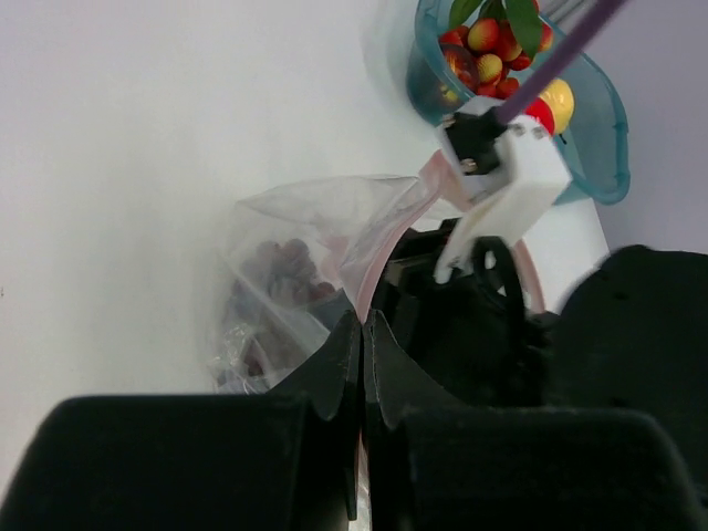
**Question:** Let me know the depth of pixel x=678, y=21.
**Answer:** Estimated at 62.0 cm.

**Question:** I'm trying to figure out if pixel x=102, y=201 or pixel x=394, y=312 is closer to the camera. Which?
**Answer:** pixel x=394, y=312

**Question:** Range to pixel x=685, y=23?
**Answer:** Somewhere near 61.3 cm.

**Question:** Camera distance of pixel x=272, y=219?
**Answer:** Pixel x=272, y=219 sits about 38.8 cm away.

**Question:** What distance is pixel x=656, y=44 from the camera at?
**Answer:** Its depth is about 64.5 cm.

**Question:** How far away does pixel x=511, y=52 sit from the point where this was shot?
**Answer:** About 54.8 cm from the camera.

**Question:** How far is pixel x=102, y=201 from pixel x=272, y=219?
**Answer:** Approximately 13.4 cm.

